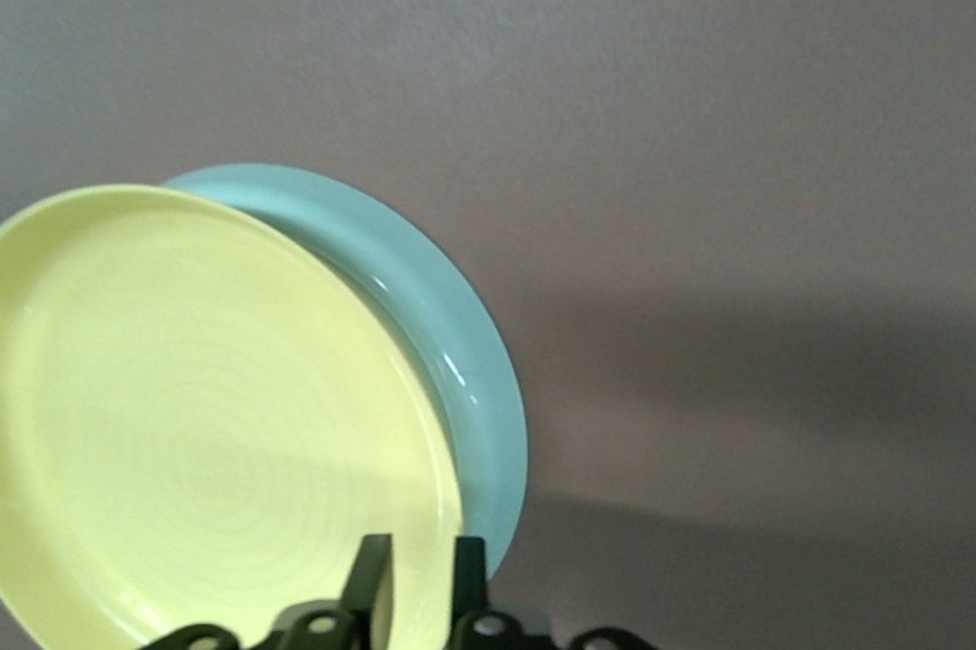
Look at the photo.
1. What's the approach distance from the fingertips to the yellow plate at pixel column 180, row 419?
0.072m
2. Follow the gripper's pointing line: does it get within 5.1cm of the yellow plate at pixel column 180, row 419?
no
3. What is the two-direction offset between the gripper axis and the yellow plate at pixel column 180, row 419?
0.089m left and 0.023m up
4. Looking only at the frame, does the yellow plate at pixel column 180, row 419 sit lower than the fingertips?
no
